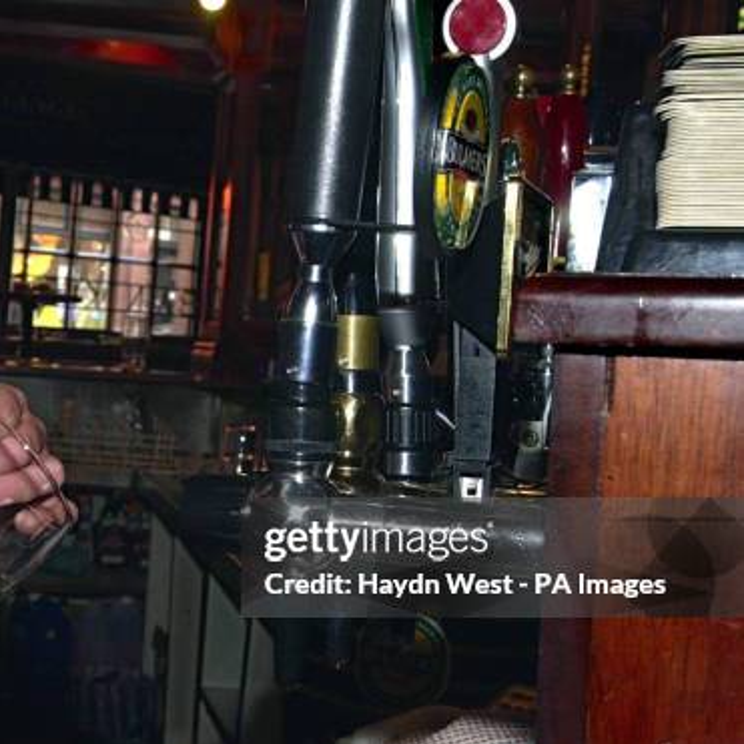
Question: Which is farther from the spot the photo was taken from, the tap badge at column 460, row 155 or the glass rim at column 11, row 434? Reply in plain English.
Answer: Of the tap badge at column 460, row 155 and the glass rim at column 11, row 434, the more distant from the viewpoint is the tap badge.

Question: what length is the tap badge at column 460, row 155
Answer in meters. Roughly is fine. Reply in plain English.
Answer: The true length of the tap badge at column 460, row 155, not its pixel size, is 0.11 meters.

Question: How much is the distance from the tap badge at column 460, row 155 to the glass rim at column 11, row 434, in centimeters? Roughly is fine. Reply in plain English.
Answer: distance from the tap badge at column 460, row 155 to the glass rim at column 11, row 434 is roughly 37 centimeters

